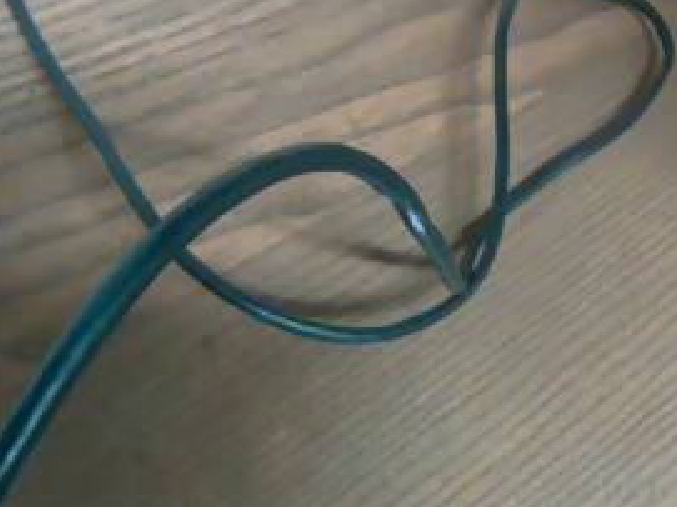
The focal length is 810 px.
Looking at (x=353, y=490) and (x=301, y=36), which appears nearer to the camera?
(x=353, y=490)

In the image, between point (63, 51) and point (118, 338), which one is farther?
point (63, 51)

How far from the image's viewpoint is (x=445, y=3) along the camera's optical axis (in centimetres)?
32.2

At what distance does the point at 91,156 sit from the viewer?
268mm

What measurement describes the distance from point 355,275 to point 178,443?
76mm

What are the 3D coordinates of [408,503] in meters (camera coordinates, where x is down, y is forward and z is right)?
(0.074, 0.237, 0.021)

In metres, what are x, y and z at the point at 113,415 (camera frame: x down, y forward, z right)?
(0.046, 0.235, -0.063)

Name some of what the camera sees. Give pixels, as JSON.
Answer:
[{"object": "dark cable", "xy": [350, 318]}]

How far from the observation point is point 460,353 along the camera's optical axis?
260 millimetres

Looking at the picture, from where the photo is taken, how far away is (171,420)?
237 millimetres

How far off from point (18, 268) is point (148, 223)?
0.039 meters

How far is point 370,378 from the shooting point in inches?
9.91

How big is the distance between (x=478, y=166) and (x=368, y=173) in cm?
4.4

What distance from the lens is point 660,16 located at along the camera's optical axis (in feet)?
1.113

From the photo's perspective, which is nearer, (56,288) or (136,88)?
(56,288)

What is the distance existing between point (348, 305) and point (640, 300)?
0.347 feet

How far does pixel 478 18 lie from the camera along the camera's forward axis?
322 millimetres

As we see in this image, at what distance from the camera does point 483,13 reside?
323 millimetres
